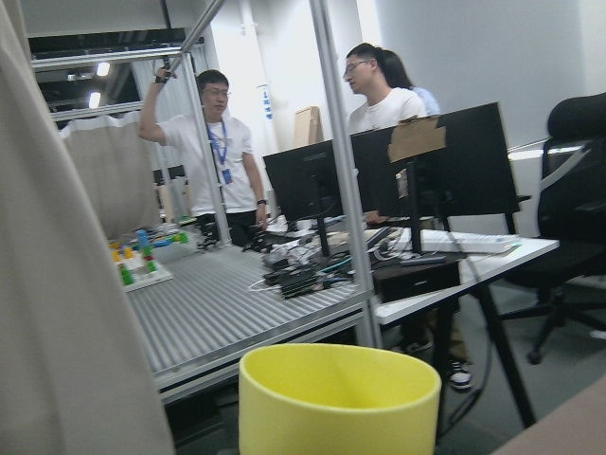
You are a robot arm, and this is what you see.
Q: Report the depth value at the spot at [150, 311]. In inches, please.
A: Approximately 50.4in
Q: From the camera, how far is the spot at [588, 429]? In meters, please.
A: Approximately 0.480m
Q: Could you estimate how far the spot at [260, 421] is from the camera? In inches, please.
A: Approximately 5.8in
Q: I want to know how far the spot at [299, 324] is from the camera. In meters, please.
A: Approximately 1.008m
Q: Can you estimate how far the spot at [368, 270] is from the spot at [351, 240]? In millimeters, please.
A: Approximately 87mm
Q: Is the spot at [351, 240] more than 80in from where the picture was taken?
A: No
